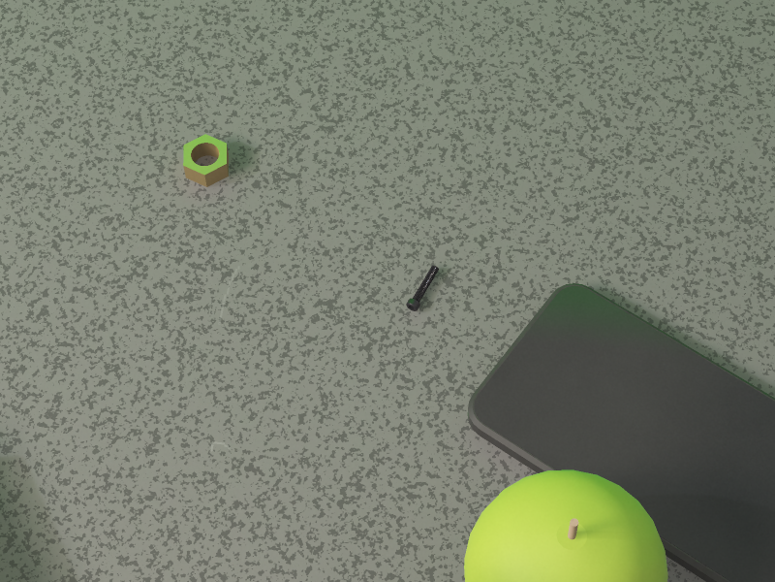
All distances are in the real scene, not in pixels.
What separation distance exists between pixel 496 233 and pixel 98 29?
0.598ft

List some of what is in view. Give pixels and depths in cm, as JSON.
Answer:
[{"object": "nut", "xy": [205, 149], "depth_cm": 66.2}]

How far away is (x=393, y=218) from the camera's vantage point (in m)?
0.65

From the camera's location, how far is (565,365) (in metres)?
0.61

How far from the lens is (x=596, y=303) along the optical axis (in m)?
0.62

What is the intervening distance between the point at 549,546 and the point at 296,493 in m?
0.11

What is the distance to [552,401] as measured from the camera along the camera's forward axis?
0.60m

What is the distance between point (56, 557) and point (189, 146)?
16.3 centimetres

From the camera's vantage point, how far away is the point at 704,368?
60.6 cm

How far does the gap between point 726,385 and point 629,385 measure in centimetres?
3.3

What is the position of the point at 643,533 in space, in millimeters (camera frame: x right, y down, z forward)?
(77, 73, 532)

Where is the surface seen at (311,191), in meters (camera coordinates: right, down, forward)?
(-0.028, -0.037, 0.656)

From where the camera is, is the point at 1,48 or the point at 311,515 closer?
the point at 311,515

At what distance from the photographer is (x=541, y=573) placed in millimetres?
520

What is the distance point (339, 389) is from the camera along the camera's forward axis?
614 mm

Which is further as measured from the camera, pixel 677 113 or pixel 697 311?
pixel 677 113

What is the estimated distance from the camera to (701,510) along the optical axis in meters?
0.58

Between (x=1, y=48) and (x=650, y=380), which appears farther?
(x=1, y=48)
